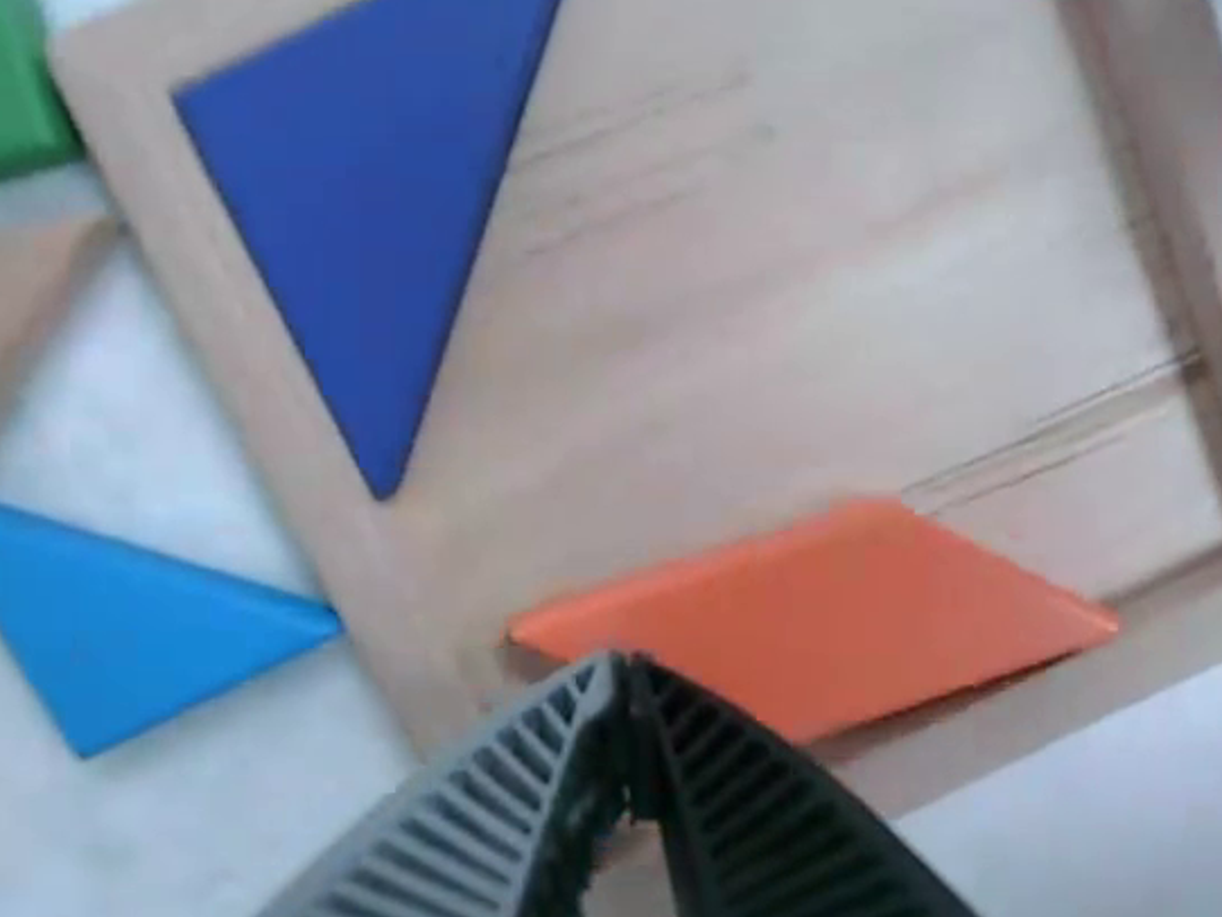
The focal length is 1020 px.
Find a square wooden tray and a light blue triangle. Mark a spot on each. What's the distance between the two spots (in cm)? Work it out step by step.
Square wooden tray: pixel (922, 231), depth: about 12.0 cm
Light blue triangle: pixel (125, 638), depth: about 11.7 cm
Offset in the image plane: about 10.3 cm
Depth offset = 12.0 - 11.7 = 0.3 cm
Distance = sqrt(offset in the image plane^2 + depth offset^2) = sqrt(10.3^2 + 0.3^2) = 10.3 cm
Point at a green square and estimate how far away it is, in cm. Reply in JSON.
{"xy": [14, 118], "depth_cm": 10.7}
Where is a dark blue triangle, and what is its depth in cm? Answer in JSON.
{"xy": [355, 143], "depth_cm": 11.1}
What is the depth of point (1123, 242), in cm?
12.1
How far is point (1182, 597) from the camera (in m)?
0.125
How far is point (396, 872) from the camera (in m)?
0.088
